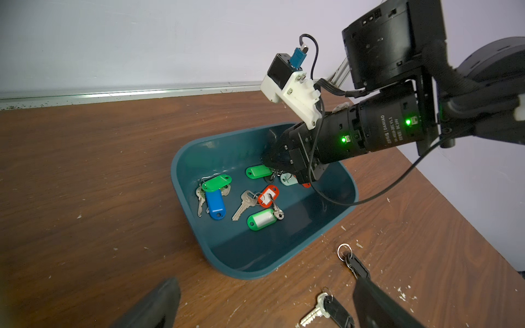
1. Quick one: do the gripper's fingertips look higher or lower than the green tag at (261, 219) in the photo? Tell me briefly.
The gripper's fingertips are lower in the photo.
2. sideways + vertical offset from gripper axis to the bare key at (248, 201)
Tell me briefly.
Move 21 mm to the left and 72 mm down.
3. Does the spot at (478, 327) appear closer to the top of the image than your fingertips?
Nope.
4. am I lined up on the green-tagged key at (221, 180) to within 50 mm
Nope
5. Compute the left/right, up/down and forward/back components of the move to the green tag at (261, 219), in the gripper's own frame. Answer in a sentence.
Move the gripper 2 mm to the left, 86 mm down and 152 mm forward.
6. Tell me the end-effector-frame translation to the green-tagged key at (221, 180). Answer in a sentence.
Move the gripper 62 mm to the left, 43 mm down and 184 mm forward.
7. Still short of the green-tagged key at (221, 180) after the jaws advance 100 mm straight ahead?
Yep
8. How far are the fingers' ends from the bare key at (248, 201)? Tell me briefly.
Roughly 191 mm.
